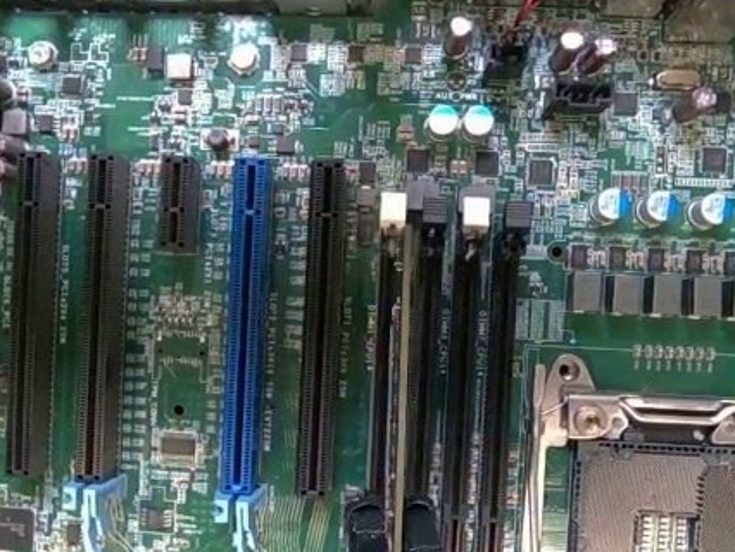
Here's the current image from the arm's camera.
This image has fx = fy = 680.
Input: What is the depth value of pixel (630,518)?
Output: About 18.2 centimeters.
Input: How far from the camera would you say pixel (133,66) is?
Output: About 19.6 centimeters.
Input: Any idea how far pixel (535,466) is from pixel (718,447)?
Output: About 4.9 centimeters.
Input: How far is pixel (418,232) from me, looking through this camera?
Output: About 18.5 centimeters.
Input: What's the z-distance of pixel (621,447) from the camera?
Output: About 18.3 centimeters.
